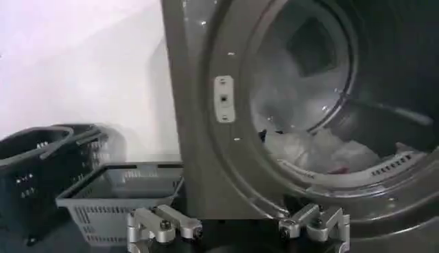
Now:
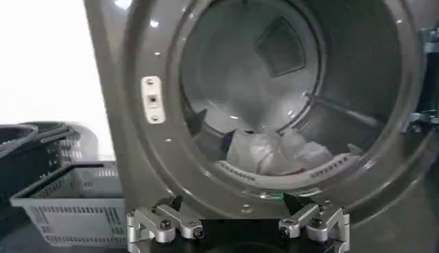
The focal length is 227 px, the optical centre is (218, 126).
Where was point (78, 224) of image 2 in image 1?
[119, 224]
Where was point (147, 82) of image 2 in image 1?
[220, 81]
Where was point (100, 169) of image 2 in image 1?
[132, 170]
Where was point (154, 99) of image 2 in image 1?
[225, 98]
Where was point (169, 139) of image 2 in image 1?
[237, 139]
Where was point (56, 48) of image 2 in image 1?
[87, 51]
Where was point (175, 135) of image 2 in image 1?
[245, 134]
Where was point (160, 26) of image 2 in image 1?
[236, 26]
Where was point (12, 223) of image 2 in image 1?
[52, 223]
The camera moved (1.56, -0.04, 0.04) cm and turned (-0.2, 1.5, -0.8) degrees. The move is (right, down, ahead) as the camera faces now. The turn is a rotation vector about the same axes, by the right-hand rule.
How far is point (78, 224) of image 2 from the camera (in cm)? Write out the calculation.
Same point in image 1: (119, 224)
Lens distortion: small
Corrected for the turn = (119, 224) rotated by (0.2, -1.5, 0.8) degrees = (111, 223)
Shift in x = 111 - 78 = 33 px
Pixels from centre = 111 - 218 = -107 px
Depth = (focal length × move right - pixels from centre × move ahead) / shift = (227 × 1.56 - (-107) × 0.04) / 33 = (354.12 - (-4.28)) / 33 = 358.4 / 33 = 10.9 cm
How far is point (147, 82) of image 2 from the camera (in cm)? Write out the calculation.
Same point in image 1: (220, 81)
Lens distortion: small
Corrected for the turn = (220, 81) rotated by (0.2, -1.5, 0.8) degrees = (215, 80)
Shift in x = 215 - 147 = 68 px
Pixels from centre = 215 - 218 = -3 px
Depth = (focal length × move right - pixels from centre × move ahead) / shift = (227 × 1.56 - (-3) × 0.04) / 68 = (354.12 - (-0.12)) / 68 = 354.24 / 68 = 5.2 cm
